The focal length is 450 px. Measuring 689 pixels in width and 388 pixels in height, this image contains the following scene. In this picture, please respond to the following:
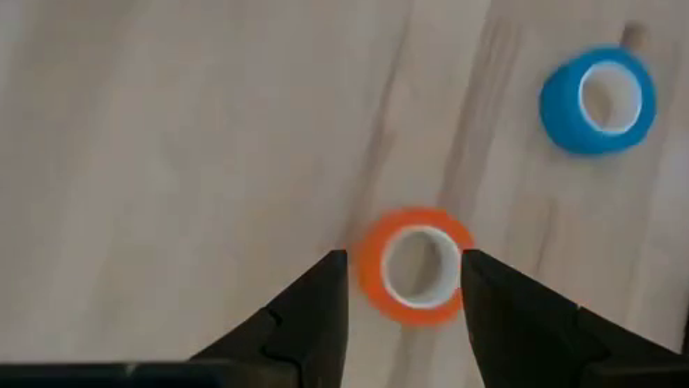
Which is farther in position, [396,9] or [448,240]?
[396,9]

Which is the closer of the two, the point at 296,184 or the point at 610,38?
the point at 296,184

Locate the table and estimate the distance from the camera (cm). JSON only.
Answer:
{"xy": [120, 140], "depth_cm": 24.1}

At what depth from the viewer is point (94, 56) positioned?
242 mm

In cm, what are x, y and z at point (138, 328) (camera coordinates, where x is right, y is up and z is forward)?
(-10.5, -6.9, 23.5)

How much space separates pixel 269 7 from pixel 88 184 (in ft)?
0.45

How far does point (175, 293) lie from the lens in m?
0.24

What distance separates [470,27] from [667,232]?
0.18 metres

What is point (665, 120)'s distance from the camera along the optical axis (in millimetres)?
291

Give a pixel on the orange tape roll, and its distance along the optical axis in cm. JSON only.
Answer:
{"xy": [414, 265], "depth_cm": 25.8}

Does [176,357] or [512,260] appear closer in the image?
[176,357]

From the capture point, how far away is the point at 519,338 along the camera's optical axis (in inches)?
2.90

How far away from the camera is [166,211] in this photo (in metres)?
0.24

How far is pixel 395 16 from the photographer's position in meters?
0.27

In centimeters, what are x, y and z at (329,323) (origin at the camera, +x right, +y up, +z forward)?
(-0.2, -2.2, 7.7)

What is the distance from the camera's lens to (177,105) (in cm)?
24.6

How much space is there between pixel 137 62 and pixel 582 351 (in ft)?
0.83

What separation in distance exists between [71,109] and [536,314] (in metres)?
0.25

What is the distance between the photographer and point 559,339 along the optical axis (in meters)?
0.06
